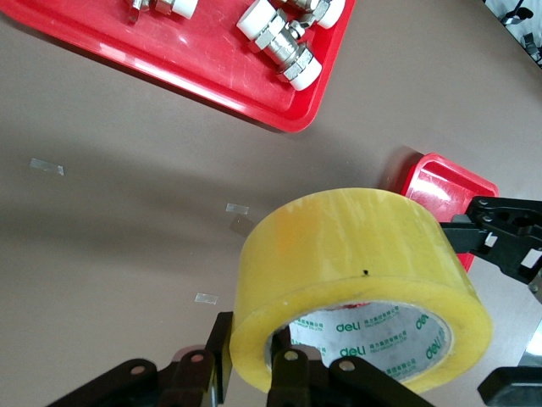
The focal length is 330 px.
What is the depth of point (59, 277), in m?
0.363
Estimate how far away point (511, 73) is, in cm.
61.6
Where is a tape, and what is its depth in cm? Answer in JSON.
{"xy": [367, 250], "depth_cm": 11.3}
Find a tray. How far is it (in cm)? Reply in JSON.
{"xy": [200, 55], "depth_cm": 36.4}
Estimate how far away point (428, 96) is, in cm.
53.6
